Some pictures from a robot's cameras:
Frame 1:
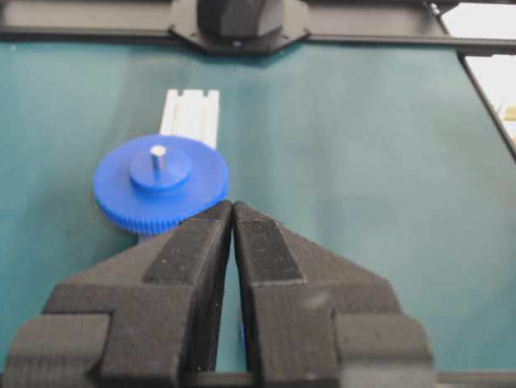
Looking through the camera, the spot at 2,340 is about 39.2 centimeters away.
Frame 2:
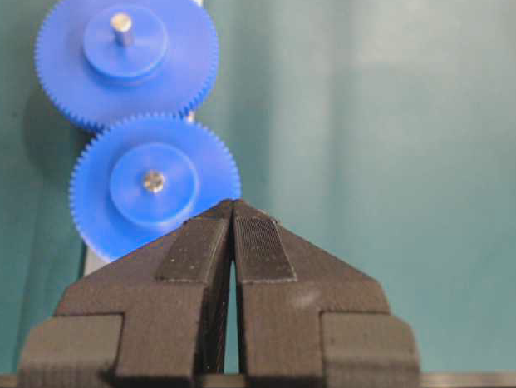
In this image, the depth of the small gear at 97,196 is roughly 30.5 centimeters.
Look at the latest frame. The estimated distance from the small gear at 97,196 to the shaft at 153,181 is 3.6 centimeters.
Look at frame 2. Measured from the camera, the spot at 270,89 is 43.3 centimeters away.
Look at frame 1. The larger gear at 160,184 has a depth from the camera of 47.1 centimeters.
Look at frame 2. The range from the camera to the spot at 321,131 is 41.7 centimeters.
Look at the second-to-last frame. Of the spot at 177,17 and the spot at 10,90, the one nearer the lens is the spot at 10,90.
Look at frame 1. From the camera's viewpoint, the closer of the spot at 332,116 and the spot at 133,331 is the spot at 133,331.
